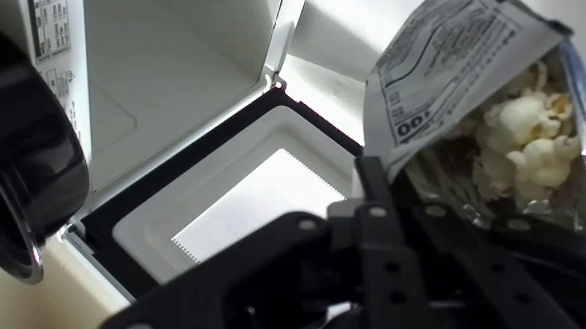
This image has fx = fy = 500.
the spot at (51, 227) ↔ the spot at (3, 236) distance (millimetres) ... 83
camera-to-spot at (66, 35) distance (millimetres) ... 285
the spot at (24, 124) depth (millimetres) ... 248
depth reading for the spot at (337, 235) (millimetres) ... 128
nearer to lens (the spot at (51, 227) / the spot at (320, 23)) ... spot at (51, 227)
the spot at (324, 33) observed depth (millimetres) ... 514
